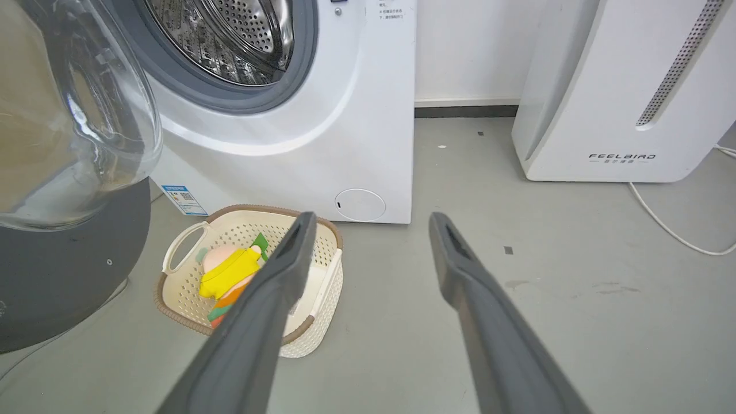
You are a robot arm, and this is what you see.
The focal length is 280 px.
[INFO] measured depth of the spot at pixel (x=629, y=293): 20.5 in.
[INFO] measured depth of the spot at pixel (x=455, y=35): 31.6 in.
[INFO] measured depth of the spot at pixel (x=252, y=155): 22.1 in.
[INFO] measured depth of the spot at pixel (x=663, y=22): 16.7 in.
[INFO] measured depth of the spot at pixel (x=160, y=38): 19.4 in.
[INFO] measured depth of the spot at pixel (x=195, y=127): 21.8 in.
